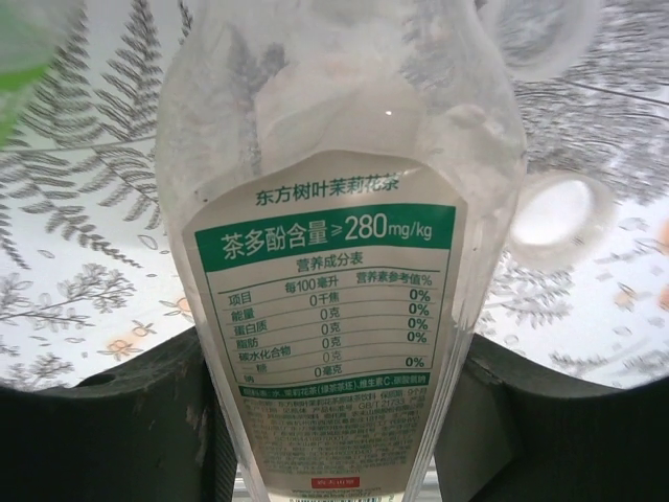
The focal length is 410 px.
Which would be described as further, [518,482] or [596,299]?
[596,299]

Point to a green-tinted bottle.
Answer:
(16,52)

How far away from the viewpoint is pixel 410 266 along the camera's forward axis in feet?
0.25

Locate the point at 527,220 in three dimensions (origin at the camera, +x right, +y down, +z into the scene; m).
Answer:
(0.081, -0.013, 0.167)

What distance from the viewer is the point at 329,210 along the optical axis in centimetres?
7.1

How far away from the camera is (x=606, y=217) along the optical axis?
0.17m

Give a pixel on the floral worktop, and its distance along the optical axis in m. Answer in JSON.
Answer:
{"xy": [84, 209], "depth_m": 0.151}

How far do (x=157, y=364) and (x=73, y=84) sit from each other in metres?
0.10

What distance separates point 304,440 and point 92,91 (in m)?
0.12

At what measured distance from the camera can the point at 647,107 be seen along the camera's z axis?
146 mm

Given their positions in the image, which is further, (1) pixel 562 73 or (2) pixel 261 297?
(1) pixel 562 73

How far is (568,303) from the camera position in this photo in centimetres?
19.5

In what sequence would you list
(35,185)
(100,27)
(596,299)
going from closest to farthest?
(100,27)
(35,185)
(596,299)

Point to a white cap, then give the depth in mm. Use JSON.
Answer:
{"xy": [561, 214], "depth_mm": 168}

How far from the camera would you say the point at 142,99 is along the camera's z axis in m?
0.13

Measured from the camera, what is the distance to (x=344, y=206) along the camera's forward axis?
71 mm

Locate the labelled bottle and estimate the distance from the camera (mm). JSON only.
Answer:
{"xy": [329, 261], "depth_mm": 74}

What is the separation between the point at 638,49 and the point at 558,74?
2.6cm

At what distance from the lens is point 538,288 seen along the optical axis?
188 millimetres

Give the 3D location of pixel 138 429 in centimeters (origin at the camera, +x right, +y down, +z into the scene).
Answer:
(-3.1, 2.9, 6.5)

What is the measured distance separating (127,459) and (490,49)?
0.15 meters
